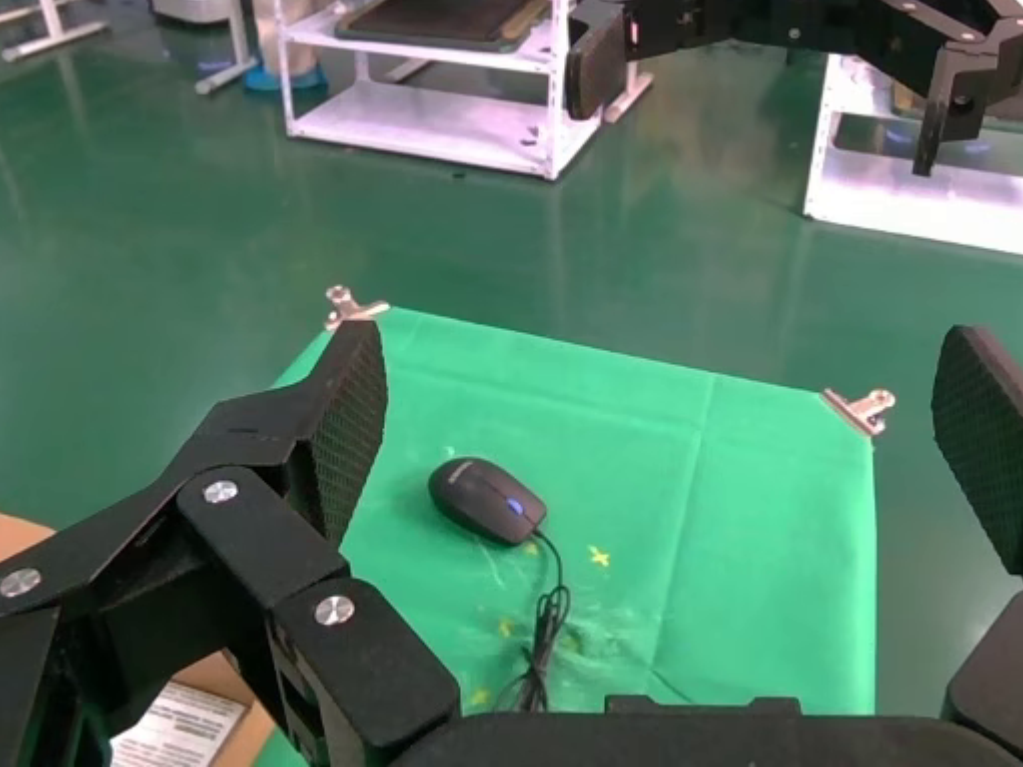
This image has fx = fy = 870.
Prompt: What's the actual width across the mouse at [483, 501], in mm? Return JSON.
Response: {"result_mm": 56}

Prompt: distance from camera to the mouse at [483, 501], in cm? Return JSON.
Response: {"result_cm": 71.5}

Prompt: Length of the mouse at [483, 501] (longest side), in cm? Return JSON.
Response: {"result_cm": 9.8}

